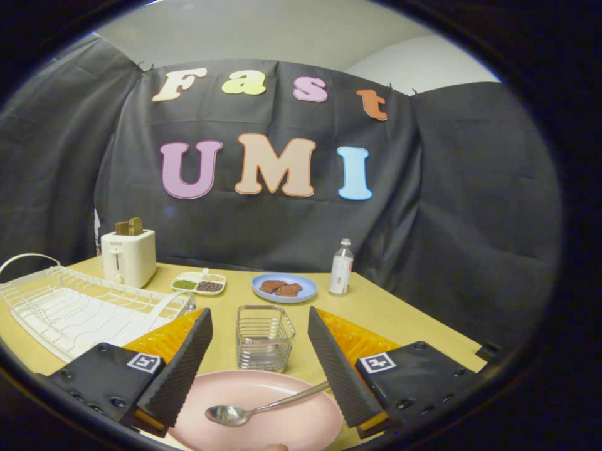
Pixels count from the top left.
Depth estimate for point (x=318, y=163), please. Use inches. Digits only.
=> 36.2
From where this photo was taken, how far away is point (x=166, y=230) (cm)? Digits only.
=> 76.9
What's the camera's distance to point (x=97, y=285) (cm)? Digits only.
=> 34.1
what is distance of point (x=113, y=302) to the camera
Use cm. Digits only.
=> 29.8
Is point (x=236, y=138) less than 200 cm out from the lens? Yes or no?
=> yes
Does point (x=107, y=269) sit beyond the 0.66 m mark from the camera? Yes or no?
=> no
